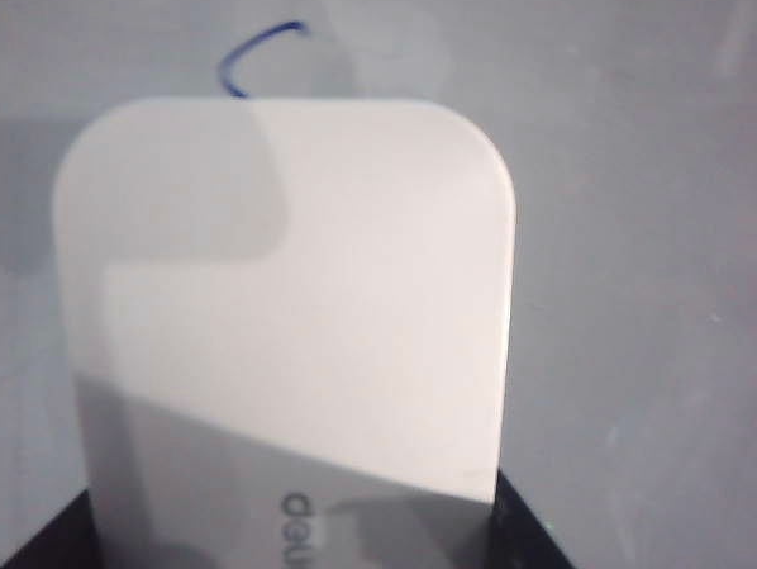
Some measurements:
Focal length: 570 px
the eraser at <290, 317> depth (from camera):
3 inches
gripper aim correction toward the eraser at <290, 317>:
left 0 inches, then up 1 inch
